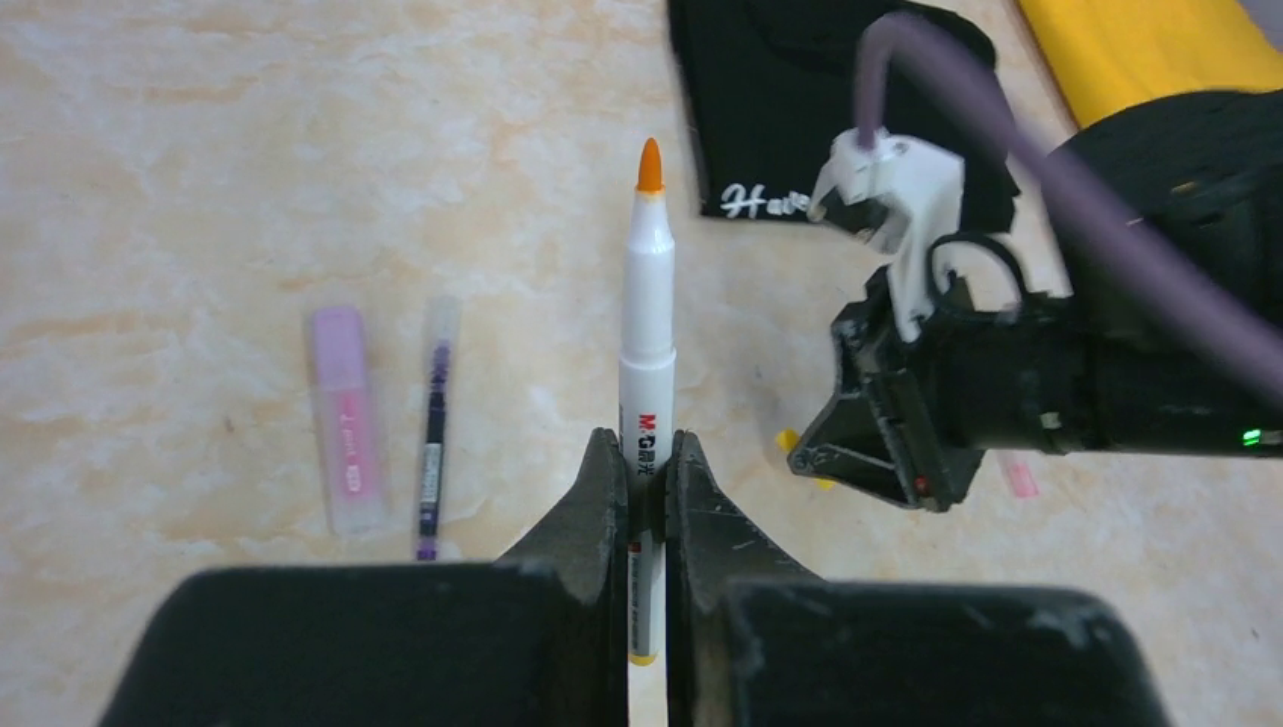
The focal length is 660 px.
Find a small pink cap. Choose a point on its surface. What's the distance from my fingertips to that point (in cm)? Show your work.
Where the fingertips would meet: pixel (652, 449), depth ≈ 14.9 cm
Small pink cap: pixel (336, 321), depth ≈ 33.5 cm
Forward = object depth - fingertip depth = 33.5 - 14.9 = 18.6 cm
Right of the fingertips ≈ -16.3 cm
Down from the fingertips ≈ -4.1 cm
Total distance = √(forward² + right² + down²) = √(18.6² + (-16.3)² + (-4.1)²) = 25.1 cm
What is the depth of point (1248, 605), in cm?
44.8
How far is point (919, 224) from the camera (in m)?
0.243
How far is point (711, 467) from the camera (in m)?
0.381
